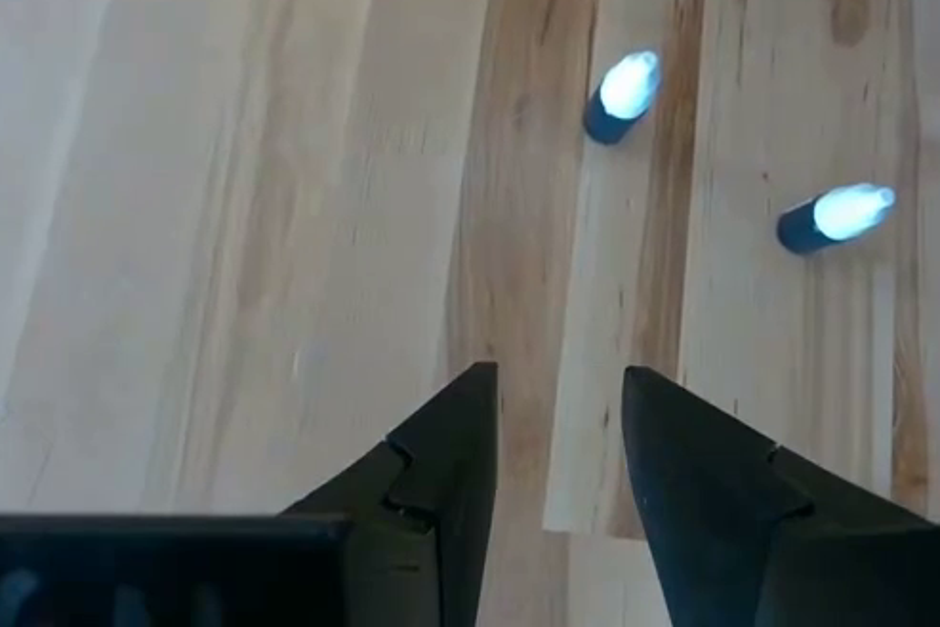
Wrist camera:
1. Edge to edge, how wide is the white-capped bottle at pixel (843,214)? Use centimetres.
1.8 cm
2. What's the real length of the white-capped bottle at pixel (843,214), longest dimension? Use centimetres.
4.5 cm
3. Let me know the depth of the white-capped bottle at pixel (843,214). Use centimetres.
21.3 cm
